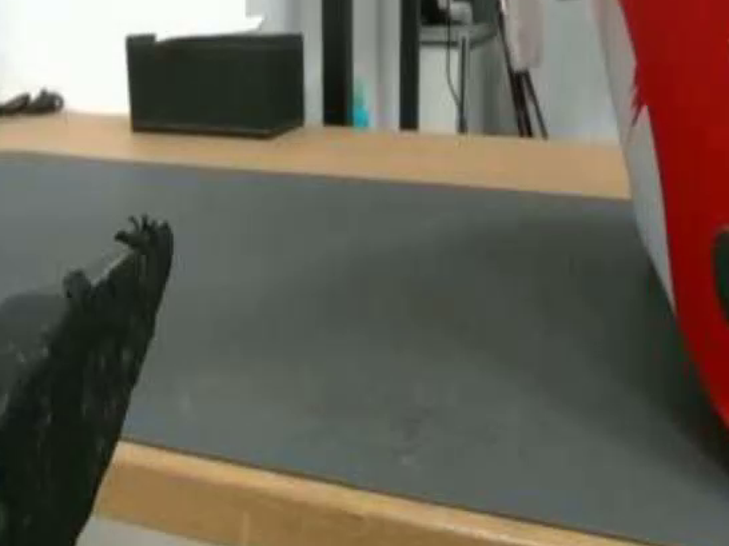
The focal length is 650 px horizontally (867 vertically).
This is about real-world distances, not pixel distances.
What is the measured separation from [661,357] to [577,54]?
2.81 m

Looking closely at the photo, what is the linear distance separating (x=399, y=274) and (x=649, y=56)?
0.21 meters

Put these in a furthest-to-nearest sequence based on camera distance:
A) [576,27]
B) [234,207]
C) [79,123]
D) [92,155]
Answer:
[576,27] > [79,123] > [92,155] > [234,207]

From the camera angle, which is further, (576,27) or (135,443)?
(576,27)

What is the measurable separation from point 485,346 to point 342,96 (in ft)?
2.52

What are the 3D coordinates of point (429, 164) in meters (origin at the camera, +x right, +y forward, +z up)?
(0.071, 0.696, 0.088)

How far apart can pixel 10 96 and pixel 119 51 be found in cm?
21.8

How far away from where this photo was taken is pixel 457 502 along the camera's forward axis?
0.834 feet

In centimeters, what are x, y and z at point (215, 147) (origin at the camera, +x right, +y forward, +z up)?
(-17.6, 78.6, 11.4)

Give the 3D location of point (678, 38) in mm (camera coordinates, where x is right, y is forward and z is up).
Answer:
(120, 240, 67)

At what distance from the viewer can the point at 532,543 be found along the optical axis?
24.0 centimetres

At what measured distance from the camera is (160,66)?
0.84 m

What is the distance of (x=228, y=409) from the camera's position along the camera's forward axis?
305 mm

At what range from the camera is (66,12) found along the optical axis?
3.317 feet

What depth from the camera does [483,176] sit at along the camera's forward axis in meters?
0.66

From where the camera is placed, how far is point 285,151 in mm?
769

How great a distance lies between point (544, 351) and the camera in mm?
344

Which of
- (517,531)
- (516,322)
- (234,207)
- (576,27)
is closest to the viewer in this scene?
(517,531)

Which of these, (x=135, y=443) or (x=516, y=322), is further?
(x=516, y=322)

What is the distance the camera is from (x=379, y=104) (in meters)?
1.45

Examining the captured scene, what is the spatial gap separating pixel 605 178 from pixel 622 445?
0.41 meters

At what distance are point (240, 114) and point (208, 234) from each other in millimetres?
351

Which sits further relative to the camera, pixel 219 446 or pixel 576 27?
pixel 576 27
